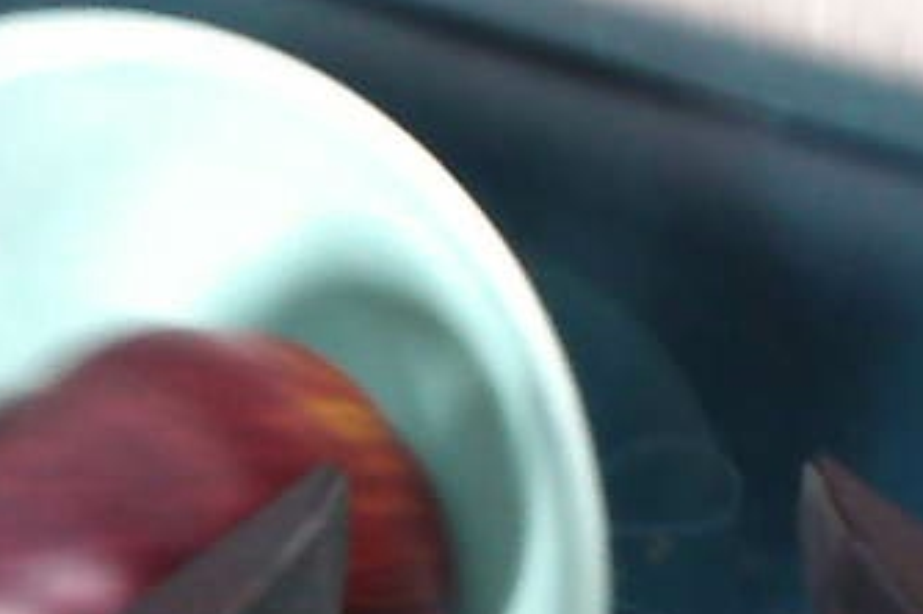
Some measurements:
Question: Quick check: if the gripper pushes 2.2 cm straight ahead, do the fingertips go beyond the red-orange apple located at 78,493?
Answer: yes

Question: What lateral direction should the gripper take to approach the red-orange apple located at 78,493?
Answer: left

